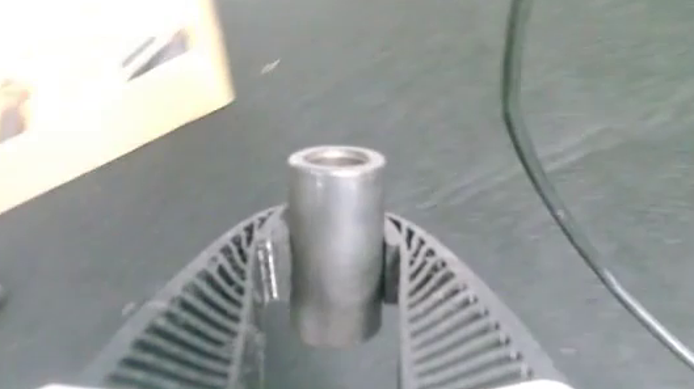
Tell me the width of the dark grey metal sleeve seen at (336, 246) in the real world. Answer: 2 cm, roughly.
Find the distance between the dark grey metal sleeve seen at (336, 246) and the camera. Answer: Looks like 11 cm.
